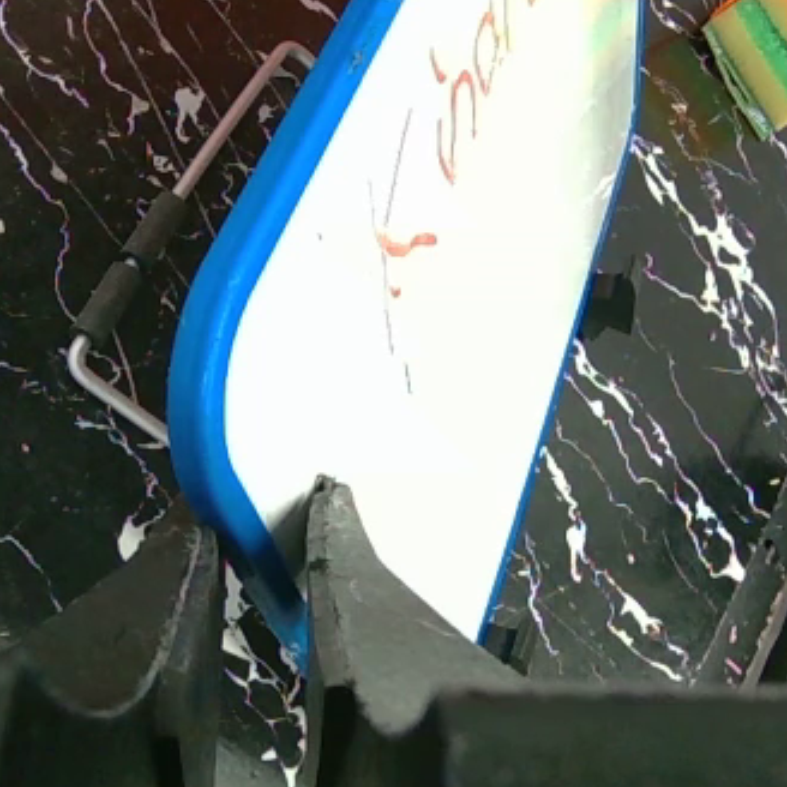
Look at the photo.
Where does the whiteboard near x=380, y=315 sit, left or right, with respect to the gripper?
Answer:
right
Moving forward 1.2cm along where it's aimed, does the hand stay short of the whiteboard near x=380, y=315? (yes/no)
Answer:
yes
